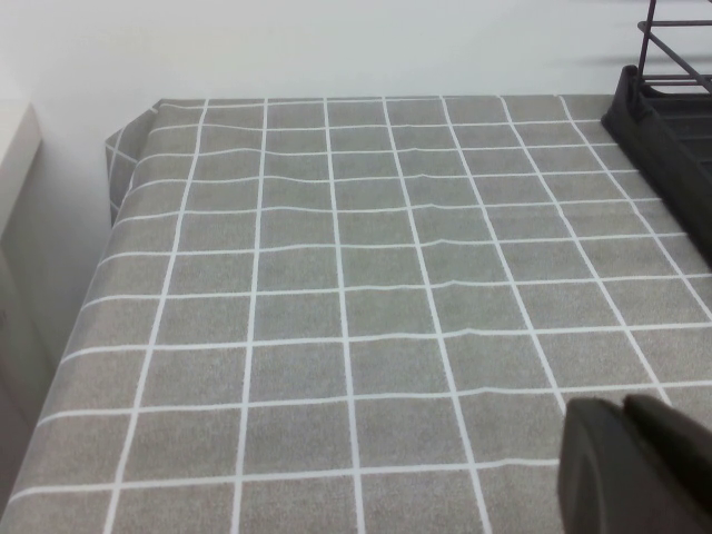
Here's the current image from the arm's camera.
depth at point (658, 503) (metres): 0.08
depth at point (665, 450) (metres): 0.09
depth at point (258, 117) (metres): 0.55
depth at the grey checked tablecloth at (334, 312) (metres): 0.37
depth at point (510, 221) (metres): 0.43
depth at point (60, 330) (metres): 0.71
